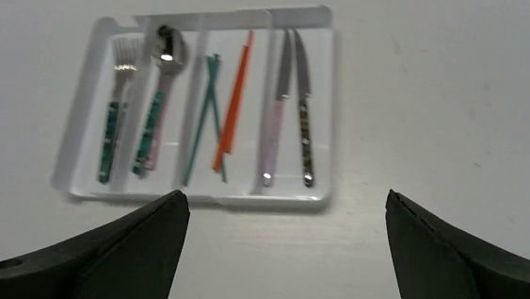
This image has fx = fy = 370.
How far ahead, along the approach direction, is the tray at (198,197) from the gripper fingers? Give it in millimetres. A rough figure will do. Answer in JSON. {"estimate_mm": 163}
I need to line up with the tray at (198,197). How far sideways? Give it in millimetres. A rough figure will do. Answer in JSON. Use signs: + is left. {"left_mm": 119}
